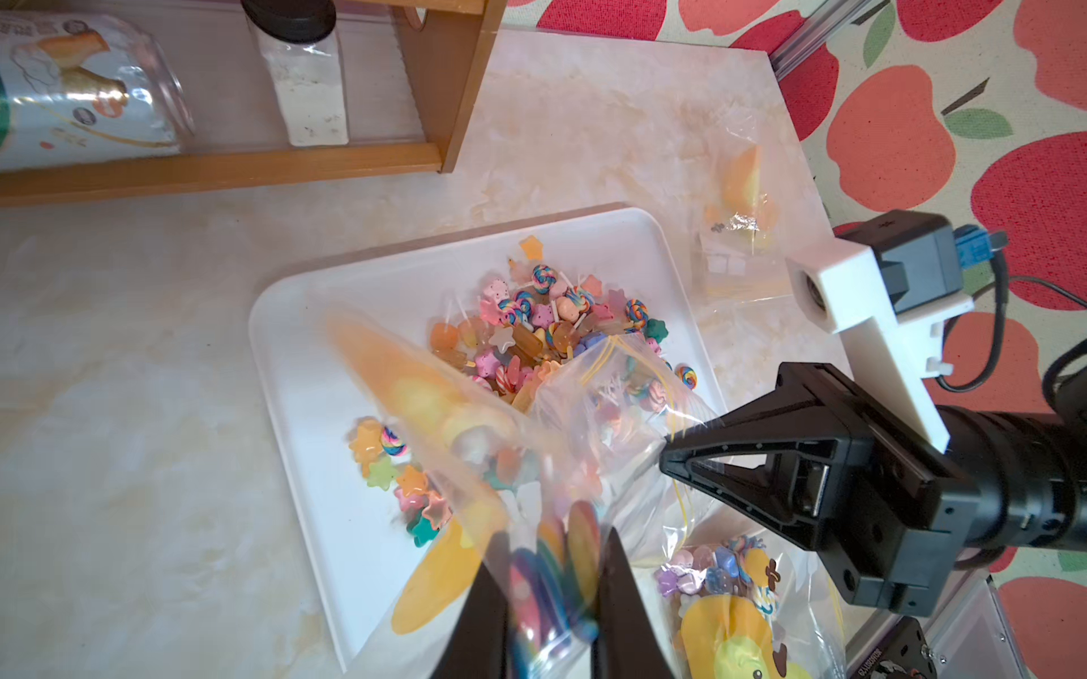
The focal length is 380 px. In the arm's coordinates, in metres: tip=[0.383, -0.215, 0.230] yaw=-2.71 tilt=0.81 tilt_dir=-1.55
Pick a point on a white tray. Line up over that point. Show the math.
White tray: at (364, 553)
Going straight down, the gripper lands at: (428, 477)
Gap right in the image ~ -0.039 m
Gap up in the image ~ -0.046 m
Image right, in the arm's axes = (cos(yaw), sin(yaw)) = (cos(-2.71), sin(-2.71)) = (-0.908, -0.418)
Image up, in the arm's axes = (-sin(yaw), cos(yaw)) = (0.418, -0.908)
Move = gap right * image right + gap up * image up = -0.039 * (-0.908, -0.418) + (-0.046) * (0.418, -0.908) = (0.016, 0.058) m
New position = tip + move = (0.383, -0.215) + (0.016, 0.058) = (0.399, -0.157) m
Distance to move = sqrt(0.016**2 + 0.058**2) = 0.060 m
Already lined up (within 0.02 m)? 0.060 >= 0.02, so no
